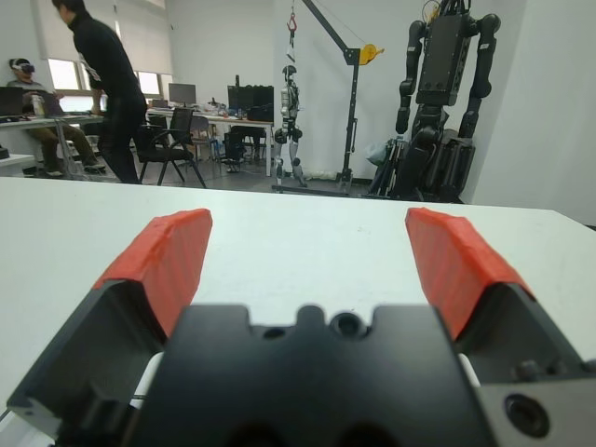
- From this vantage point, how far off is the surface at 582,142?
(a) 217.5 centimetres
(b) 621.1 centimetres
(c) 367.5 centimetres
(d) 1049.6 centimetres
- a
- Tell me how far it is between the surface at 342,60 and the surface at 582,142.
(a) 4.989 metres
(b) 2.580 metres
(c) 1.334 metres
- b
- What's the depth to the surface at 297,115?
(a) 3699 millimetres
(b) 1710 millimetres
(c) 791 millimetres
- a
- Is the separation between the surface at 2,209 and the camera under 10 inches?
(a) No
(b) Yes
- a
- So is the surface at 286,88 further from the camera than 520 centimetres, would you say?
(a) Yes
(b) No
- b
